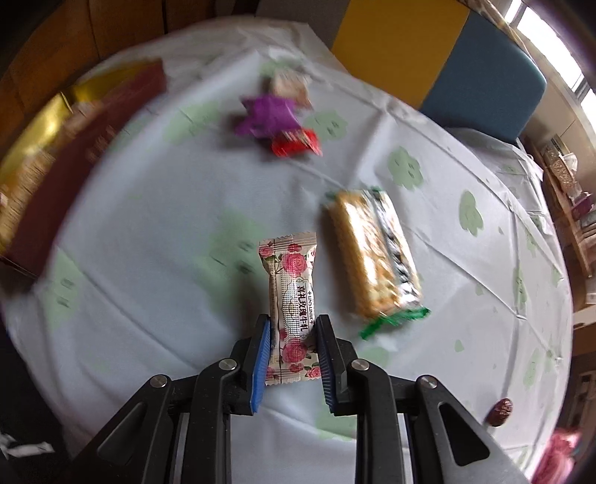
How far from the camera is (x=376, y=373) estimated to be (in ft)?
0.229

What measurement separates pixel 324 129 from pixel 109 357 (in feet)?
0.898

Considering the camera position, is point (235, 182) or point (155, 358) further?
point (235, 182)

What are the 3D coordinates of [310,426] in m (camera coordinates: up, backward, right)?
(-0.105, -0.117, 0.011)

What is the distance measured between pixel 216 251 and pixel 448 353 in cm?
20.0

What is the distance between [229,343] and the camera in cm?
12.9

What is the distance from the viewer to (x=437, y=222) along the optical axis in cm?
19.1

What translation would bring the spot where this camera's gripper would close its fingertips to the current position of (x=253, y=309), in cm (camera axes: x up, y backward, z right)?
(0.6, -0.9, -2.5)

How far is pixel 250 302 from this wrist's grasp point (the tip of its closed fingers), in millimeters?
31

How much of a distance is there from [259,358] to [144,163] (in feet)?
0.613

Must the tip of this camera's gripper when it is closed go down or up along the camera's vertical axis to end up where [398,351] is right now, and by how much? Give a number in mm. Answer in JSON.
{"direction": "down", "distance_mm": 29}

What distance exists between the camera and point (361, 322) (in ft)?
0.481

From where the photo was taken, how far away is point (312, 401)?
123 mm

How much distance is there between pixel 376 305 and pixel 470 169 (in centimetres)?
27.7

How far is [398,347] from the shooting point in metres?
0.144

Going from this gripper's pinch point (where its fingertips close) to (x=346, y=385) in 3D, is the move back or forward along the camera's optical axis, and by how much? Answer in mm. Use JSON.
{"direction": "back", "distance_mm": 58}

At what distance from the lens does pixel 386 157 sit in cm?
20.7

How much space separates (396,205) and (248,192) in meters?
0.128

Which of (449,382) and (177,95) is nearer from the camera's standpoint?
(449,382)

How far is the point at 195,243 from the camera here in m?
0.147

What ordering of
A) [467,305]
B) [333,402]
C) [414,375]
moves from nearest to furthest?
[333,402]
[414,375]
[467,305]

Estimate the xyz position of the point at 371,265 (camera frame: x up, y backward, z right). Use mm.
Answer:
(-3, -145, 53)

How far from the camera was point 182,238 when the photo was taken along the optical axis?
0.146 m

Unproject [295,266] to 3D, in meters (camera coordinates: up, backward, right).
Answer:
(-0.003, -0.118, 0.001)

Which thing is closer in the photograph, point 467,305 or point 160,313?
point 160,313

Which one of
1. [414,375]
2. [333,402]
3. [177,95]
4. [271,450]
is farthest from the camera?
[177,95]

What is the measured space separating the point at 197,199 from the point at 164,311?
8.5cm
